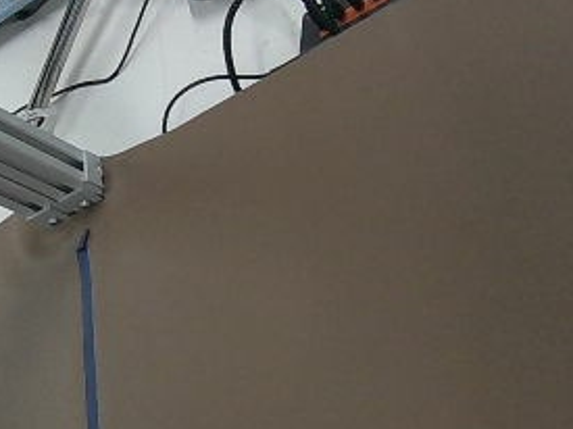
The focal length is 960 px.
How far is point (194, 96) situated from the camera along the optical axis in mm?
817

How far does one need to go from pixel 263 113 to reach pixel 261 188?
0.052 meters

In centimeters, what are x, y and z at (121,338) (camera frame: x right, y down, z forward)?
(-10.8, 8.2, 62.9)

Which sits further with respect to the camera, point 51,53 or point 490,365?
point 51,53

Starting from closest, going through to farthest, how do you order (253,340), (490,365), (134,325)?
(490,365) → (253,340) → (134,325)

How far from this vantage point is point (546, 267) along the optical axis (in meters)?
0.481

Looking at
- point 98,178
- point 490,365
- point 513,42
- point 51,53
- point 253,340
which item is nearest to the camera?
point 490,365

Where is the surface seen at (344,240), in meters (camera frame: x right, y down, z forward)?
(0.032, 0.015, 0.553)

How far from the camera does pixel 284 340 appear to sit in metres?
0.554

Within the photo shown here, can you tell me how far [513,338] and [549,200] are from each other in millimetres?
70

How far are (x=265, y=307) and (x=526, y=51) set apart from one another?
20.2cm

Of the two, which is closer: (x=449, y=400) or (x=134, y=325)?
(x=449, y=400)

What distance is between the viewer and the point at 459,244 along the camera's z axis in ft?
1.679

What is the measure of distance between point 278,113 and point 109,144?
29.9 centimetres

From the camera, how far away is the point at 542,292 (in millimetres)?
478

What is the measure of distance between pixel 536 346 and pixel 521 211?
68 mm

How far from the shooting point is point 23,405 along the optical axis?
0.663m

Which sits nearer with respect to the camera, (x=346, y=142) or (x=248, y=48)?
(x=346, y=142)

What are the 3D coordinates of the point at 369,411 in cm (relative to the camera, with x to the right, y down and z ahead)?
(4.2, 10.1, 51.0)

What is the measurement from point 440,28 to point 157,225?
223 millimetres

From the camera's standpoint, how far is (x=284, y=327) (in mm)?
558

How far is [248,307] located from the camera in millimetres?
577

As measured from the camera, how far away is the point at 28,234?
720 mm
